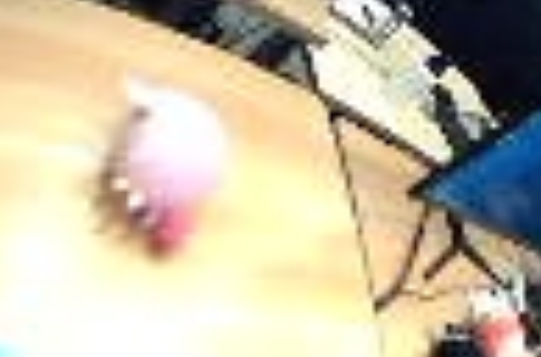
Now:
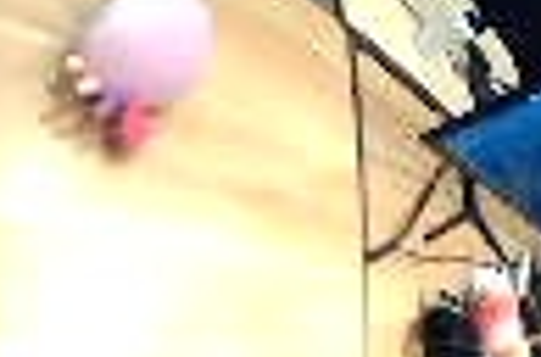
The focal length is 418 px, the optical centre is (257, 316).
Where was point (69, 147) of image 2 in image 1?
[119, 254]
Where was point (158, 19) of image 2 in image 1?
[186, 138]
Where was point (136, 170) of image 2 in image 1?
[177, 265]
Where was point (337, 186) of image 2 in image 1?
[342, 248]
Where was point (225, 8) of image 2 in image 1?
[229, 110]
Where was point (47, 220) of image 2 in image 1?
[113, 320]
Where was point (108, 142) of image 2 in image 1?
[151, 245]
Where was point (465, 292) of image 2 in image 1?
[468, 319]
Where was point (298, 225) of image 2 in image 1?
[316, 291]
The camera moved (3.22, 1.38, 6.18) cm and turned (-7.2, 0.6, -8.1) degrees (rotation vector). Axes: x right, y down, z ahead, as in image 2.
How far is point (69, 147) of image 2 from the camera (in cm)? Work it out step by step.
Same point in image 1: (119, 254)
Lens distortion: too large to triangulate
Depth ≈ 30.6 cm
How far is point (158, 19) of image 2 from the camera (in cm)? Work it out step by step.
Same point in image 1: (186, 138)
Lens distortion: too large to triangulate
Depth ≈ 26.5 cm
